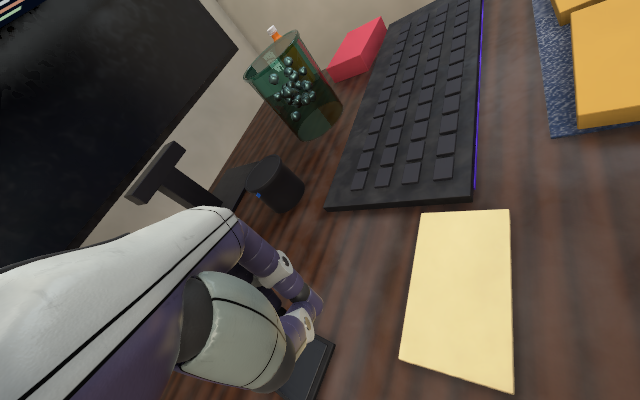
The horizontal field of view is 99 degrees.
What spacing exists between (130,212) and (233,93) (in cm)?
101.7

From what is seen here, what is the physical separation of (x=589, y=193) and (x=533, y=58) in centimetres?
29.4

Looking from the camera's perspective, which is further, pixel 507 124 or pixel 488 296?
pixel 507 124

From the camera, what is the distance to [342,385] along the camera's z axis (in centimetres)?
34.2

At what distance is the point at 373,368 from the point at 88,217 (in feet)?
2.095

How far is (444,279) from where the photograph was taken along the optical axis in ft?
1.102

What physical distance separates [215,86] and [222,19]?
0.500 meters

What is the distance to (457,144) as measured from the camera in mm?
435

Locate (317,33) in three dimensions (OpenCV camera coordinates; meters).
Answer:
(-0.017, -1.104, 1.812)

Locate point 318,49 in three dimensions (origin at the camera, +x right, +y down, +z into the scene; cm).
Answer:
(-1.0, -104.9, 190.3)

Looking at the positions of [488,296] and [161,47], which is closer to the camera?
[488,296]

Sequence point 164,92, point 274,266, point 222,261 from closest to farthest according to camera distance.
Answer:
point 222,261 → point 274,266 → point 164,92

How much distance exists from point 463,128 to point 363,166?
0.178 m

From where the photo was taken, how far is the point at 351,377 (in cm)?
34.2

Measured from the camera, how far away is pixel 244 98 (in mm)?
1957

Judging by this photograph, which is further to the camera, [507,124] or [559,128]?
[507,124]

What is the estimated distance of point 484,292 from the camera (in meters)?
0.304

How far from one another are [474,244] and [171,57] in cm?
85.2

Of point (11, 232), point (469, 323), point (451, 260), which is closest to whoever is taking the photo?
point (469, 323)

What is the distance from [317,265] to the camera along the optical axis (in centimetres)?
48.1

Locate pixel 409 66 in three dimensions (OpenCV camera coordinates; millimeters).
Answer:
(210, -313, 640)

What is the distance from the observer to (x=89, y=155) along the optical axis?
59.6cm

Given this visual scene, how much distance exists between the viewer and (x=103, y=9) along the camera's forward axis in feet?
2.090
